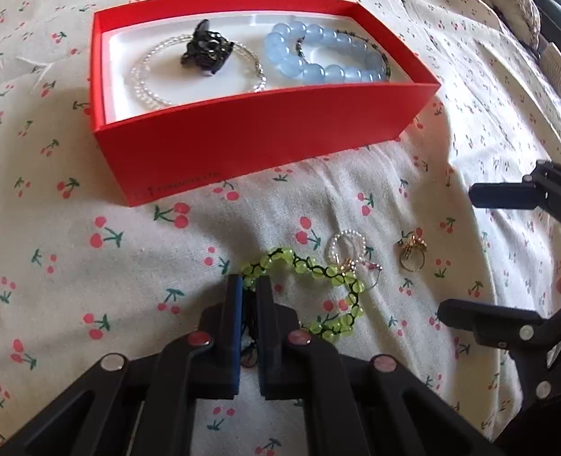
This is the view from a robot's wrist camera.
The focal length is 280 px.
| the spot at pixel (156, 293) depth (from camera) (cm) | 10.5 |
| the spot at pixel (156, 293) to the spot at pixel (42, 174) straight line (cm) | 8.6 |
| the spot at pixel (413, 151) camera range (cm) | 17.8 |
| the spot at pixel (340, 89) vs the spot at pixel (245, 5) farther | spot at pixel (245, 5) |
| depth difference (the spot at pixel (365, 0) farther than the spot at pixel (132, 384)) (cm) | 18.3 |
